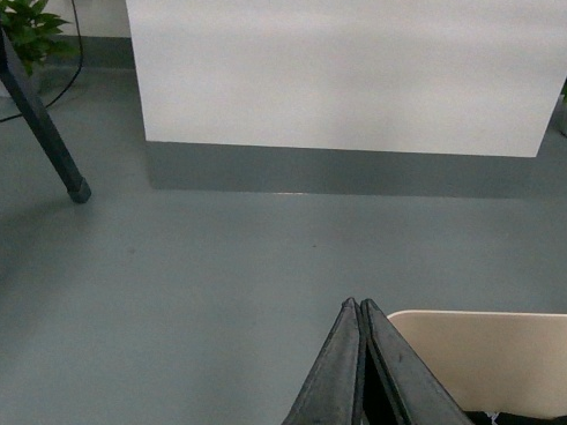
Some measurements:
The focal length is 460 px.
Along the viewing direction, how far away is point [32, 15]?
From where the picture was taken, point [32, 15] is about 145.4 cm away.
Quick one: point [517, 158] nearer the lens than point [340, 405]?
no
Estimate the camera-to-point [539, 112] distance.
The camera is separated from point [539, 112] by 97.6 cm.
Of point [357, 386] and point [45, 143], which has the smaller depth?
Between point [357, 386] and point [45, 143], the one more in the foreground is point [357, 386].
